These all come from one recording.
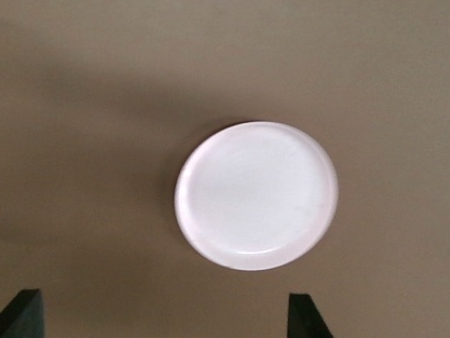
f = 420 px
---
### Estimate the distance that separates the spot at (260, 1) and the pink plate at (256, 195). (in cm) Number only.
22.0

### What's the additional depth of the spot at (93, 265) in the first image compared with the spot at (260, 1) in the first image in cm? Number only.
7.8

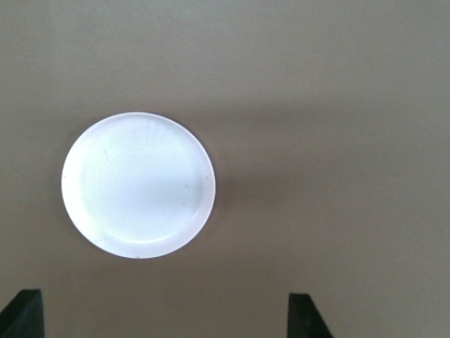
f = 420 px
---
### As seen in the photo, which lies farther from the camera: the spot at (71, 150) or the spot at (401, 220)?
spot at (401, 220)

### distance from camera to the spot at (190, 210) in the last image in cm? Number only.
52.7

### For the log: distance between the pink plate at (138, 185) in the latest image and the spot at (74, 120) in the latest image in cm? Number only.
11.0

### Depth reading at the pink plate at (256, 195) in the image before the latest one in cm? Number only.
50.5

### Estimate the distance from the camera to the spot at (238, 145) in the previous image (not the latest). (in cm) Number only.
48.3

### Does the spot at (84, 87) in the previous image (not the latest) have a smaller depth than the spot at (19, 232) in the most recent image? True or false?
True

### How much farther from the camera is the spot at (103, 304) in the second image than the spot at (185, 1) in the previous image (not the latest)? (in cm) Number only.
12.7

